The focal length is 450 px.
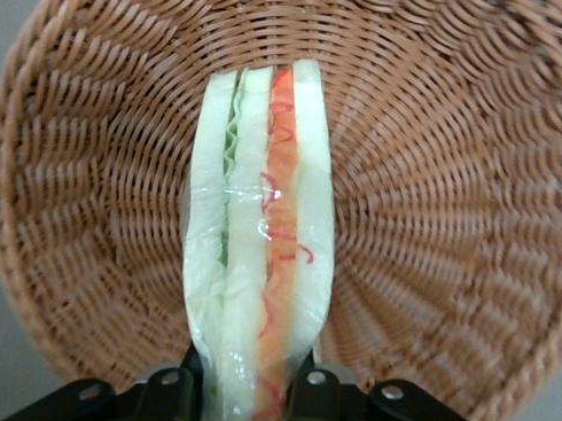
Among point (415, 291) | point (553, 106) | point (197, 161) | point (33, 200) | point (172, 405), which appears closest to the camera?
point (172, 405)

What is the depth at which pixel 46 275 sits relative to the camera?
0.755ft

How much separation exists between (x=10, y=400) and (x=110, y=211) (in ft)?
0.533

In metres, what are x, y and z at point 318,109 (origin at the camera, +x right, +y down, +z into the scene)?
(0.014, -0.038, 0.166)

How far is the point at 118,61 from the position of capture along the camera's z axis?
217mm

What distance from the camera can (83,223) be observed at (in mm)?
246

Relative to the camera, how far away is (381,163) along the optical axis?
23.7 cm

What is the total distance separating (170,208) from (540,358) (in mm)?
204

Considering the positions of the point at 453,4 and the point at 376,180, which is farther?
the point at 376,180

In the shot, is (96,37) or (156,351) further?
(156,351)

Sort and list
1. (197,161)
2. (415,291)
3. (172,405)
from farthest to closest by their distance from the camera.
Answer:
(415,291) → (197,161) → (172,405)

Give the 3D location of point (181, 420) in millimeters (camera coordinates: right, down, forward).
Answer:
(-22, 47, 100)

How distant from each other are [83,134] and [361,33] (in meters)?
0.152

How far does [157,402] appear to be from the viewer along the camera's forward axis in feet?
0.355

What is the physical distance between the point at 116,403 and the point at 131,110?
0.538ft

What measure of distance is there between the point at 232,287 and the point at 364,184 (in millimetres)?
124

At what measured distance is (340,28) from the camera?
222 mm

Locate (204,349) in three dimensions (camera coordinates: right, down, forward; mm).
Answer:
(-23, 42, 136)

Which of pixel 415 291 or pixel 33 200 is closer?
pixel 33 200

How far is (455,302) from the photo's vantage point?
0.833 ft

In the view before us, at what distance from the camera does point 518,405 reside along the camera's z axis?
8.65 inches

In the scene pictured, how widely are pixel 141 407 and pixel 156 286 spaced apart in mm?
161

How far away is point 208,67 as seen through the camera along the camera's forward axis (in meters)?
0.231
